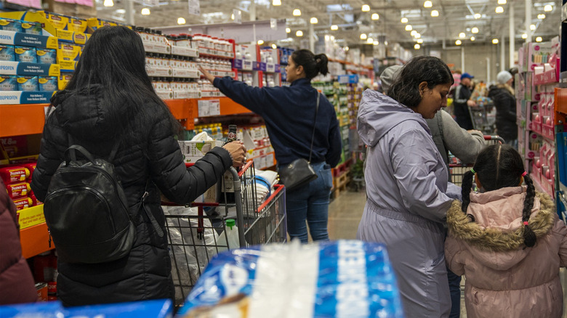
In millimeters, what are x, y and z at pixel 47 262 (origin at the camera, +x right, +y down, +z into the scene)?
(-1385, 608, 3090)

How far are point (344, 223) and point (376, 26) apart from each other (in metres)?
21.0

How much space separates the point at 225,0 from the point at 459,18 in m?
12.0

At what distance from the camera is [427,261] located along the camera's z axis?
230 cm

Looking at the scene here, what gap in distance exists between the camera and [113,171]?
6.03 feet

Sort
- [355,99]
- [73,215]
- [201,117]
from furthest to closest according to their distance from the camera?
1. [355,99]
2. [201,117]
3. [73,215]

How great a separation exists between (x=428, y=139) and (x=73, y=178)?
139 centimetres

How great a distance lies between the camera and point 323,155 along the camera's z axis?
386cm

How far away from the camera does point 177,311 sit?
252cm

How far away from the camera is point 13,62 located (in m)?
2.61

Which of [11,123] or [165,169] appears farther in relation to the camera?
[11,123]

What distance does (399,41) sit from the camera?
32062 millimetres

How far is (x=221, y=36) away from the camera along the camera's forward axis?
9133 mm

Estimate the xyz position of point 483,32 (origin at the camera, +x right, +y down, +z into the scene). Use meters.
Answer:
(10.80, -6.84, 28.39)

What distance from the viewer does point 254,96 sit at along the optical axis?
3674 mm

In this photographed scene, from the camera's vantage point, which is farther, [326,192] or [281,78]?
[281,78]

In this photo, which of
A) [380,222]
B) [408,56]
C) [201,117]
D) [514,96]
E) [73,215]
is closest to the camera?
[73,215]

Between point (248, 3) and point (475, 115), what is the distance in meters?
10.8

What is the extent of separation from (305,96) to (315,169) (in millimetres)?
528

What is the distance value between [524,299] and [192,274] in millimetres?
1490

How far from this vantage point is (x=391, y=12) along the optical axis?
2261cm

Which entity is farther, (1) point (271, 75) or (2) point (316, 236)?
(1) point (271, 75)

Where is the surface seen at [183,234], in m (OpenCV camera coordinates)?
(-0.50, 0.38, 2.63)
